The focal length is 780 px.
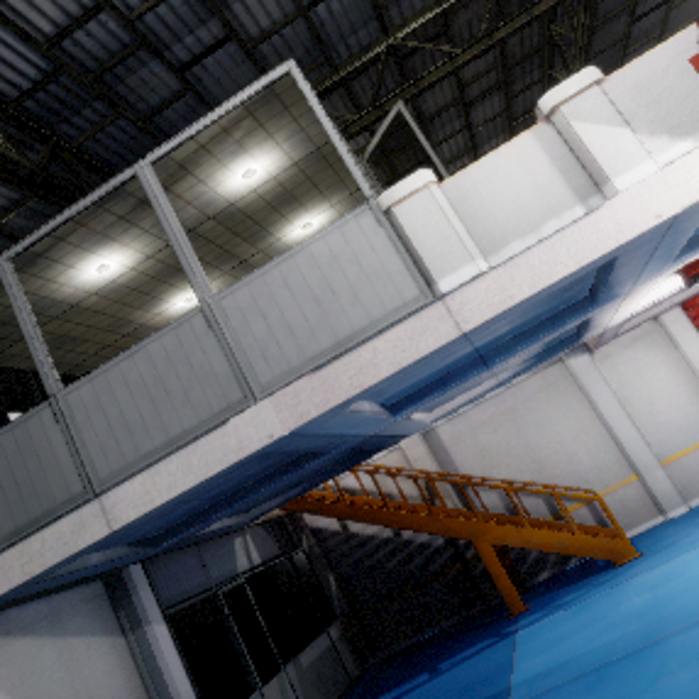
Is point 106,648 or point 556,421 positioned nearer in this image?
point 106,648

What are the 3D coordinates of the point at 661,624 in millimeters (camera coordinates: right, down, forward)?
(3882, 3445, 10761)

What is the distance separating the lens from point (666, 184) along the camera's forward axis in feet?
23.1

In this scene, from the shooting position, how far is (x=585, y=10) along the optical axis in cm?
1238

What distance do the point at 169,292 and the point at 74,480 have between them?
4.42m

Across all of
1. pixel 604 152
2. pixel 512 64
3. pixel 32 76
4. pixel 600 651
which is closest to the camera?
pixel 604 152

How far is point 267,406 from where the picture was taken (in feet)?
25.0

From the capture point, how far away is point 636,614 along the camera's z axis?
11.8 m

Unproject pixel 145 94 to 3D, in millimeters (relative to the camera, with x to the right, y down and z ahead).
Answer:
(-2885, -3594, 10459)

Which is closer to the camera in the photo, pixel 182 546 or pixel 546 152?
pixel 546 152

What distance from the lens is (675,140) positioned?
7.10m

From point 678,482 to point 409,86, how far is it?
1083 centimetres

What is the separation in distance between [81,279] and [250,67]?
404 cm

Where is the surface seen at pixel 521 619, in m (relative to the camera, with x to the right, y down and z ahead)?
(3.07, 4.91, 15.30)

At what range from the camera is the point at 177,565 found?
42.9ft

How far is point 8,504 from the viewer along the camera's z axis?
819 centimetres

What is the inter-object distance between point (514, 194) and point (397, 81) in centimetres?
725

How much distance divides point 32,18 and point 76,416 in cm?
447

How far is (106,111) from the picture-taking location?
10356mm

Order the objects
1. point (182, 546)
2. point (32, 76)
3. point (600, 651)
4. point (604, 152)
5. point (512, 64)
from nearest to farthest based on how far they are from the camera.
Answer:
point (604, 152), point (32, 76), point (600, 651), point (182, 546), point (512, 64)

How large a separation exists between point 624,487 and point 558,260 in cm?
1223

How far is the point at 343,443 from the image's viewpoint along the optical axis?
1077cm

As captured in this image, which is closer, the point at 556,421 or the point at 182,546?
the point at 182,546
